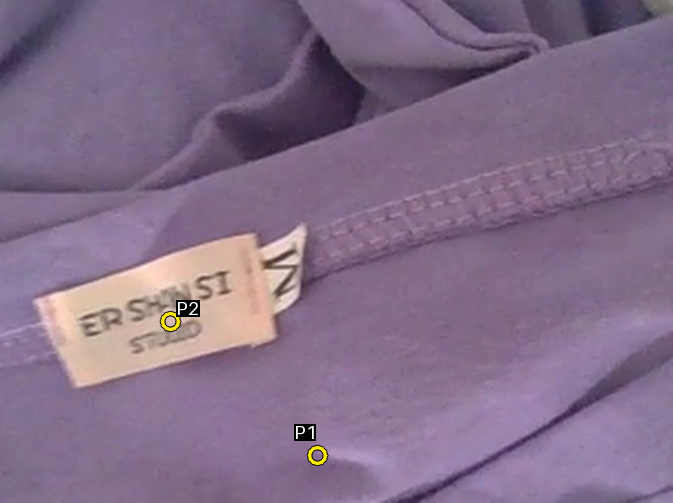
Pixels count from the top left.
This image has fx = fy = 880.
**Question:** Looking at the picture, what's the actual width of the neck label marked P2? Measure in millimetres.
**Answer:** 16 millimeters

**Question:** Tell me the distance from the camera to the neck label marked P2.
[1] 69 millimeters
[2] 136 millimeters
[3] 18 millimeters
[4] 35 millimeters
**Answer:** 2

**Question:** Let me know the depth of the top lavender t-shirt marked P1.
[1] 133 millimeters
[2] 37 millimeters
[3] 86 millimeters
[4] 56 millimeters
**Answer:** 1

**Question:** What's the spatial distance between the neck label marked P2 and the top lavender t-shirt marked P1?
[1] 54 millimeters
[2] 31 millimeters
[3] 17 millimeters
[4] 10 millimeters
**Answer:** 2

